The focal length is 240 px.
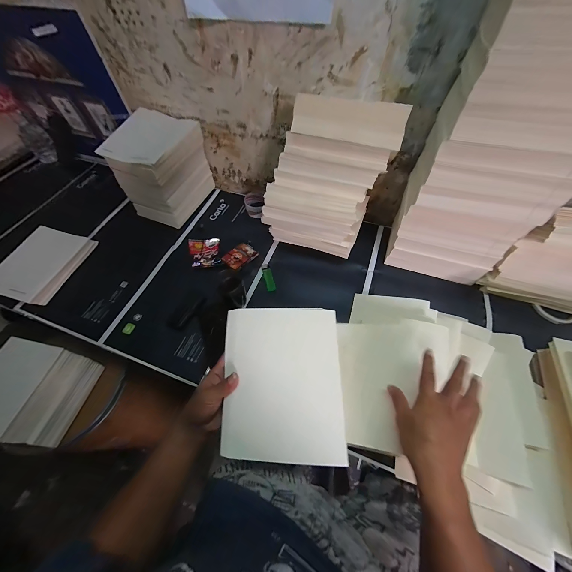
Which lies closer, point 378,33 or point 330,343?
point 330,343

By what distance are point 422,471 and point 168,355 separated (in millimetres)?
515

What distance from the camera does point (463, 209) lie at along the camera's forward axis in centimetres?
47.7

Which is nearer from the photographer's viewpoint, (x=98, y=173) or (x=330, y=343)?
(x=330, y=343)

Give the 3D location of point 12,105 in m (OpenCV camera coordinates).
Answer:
(-0.958, -0.633, 0.842)

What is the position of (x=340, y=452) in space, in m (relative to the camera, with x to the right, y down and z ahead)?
(0.072, 0.220, 0.318)

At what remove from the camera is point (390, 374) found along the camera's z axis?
0.436 metres

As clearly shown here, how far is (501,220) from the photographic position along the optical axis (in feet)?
1.534

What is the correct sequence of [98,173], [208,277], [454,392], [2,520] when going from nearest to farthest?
[454,392] < [208,277] < [98,173] < [2,520]

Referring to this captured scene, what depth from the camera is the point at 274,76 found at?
54.1 cm

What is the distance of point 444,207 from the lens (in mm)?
484

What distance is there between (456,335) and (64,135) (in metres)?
1.462

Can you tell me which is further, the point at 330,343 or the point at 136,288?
the point at 136,288

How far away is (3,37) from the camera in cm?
63.8

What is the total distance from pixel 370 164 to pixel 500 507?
2.007ft

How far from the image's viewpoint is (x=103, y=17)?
1.855 feet

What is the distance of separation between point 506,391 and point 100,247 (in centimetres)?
108.5

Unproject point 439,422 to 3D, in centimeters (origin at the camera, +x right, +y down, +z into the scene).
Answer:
(20.1, 17.9, 31.4)

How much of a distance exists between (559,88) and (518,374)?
445 millimetres

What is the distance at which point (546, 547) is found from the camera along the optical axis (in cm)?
34.0

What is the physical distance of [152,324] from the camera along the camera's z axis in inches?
23.61

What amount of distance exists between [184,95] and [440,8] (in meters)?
0.597

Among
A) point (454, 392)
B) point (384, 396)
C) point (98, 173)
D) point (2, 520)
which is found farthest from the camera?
point (2, 520)
